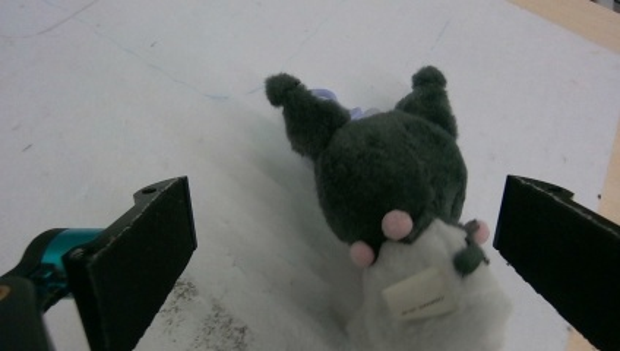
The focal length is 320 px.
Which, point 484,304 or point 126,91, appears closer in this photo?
point 484,304

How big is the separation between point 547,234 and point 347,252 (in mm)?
90

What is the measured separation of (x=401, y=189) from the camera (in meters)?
0.111

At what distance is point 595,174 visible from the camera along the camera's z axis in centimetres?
18.5

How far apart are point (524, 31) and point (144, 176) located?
27.0 centimetres

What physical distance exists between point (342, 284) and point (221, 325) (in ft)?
0.185

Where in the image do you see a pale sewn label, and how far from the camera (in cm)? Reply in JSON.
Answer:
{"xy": [420, 291], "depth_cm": 10.2}

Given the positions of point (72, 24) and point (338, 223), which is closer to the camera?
point (338, 223)

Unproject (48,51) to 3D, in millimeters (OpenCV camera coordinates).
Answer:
(-152, -72, 184)

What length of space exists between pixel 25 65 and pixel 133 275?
19.0cm

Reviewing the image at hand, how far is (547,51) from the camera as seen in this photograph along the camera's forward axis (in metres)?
0.222

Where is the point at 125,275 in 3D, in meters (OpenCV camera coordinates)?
(-0.036, 0.020, 0.061)

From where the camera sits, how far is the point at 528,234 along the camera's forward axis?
0.082 meters

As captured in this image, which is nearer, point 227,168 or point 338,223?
point 338,223

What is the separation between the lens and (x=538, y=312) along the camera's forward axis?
0.493 ft

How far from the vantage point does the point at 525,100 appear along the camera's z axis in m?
0.202

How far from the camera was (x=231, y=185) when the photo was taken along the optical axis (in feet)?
0.531

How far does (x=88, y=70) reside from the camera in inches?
7.15
